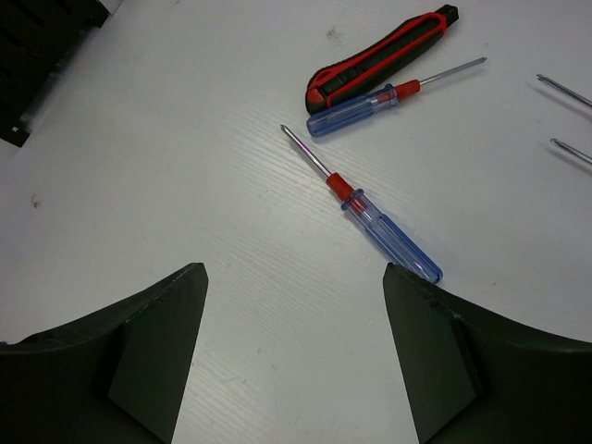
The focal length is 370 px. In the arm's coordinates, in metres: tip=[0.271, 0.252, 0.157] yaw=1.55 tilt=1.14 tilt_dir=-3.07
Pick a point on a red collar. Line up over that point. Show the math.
Red collar: pixel (361, 209)
Where the gripper would land: (334, 296)
Offset right in the image ≈ 0.026 m
Offset up in the image ≈ 0.067 m
Image right, in the arm's axes = (cos(yaw), sin(yaw)) = (cos(1.55), sin(1.55)) = (0.021, 1.000)
Image up, in the arm's axes = (-sin(yaw), cos(yaw)) = (-1.000, 0.021)
Move = offset right × image right + offset up × image up = 0.026 × (0.021, 1.000) + 0.067 × (-1.000, 0.021) = (-0.066, 0.027) m
Goal = tip + move = (0.271, 0.252) + (-0.066, 0.027) = (0.205, 0.279) m
Length of the move = √((-0.066)² + 0.027²) = 0.071 m
Lined up already (within 0.02 m)? 0.071 ≥ 0.02, so no
